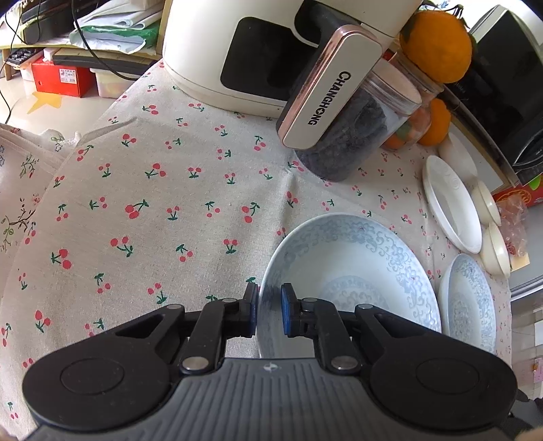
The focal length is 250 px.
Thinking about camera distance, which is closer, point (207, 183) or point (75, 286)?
point (75, 286)

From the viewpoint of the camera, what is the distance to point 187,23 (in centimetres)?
15.5

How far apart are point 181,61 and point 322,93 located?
0.140 meters

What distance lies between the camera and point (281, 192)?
213 millimetres

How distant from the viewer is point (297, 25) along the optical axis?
0.144 m

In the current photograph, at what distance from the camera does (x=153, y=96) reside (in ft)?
0.686

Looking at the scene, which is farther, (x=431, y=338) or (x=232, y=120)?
(x=232, y=120)

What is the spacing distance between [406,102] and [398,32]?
0.107 m

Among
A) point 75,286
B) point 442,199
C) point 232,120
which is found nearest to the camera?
point 75,286

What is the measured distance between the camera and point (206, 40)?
163 millimetres

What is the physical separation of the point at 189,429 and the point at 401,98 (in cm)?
21.3

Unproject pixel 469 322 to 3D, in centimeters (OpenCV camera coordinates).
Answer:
(27.7, 12.8, 24.9)

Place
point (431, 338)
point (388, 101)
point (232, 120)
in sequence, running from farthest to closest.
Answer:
point (232, 120) → point (388, 101) → point (431, 338)

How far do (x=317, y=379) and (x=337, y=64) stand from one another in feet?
0.543

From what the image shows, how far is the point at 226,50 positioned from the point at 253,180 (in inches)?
4.62

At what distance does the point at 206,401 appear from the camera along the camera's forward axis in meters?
0.045

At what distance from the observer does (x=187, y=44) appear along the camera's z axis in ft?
0.563

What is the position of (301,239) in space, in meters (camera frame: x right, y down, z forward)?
(0.023, 0.007, 0.178)

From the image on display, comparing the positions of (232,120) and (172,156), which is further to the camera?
(232,120)

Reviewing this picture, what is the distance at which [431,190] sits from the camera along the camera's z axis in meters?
0.286

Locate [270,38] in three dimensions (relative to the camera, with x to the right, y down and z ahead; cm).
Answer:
(0.1, -15.0, 15.6)

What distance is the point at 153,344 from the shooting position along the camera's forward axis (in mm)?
64

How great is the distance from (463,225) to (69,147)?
0.549 metres
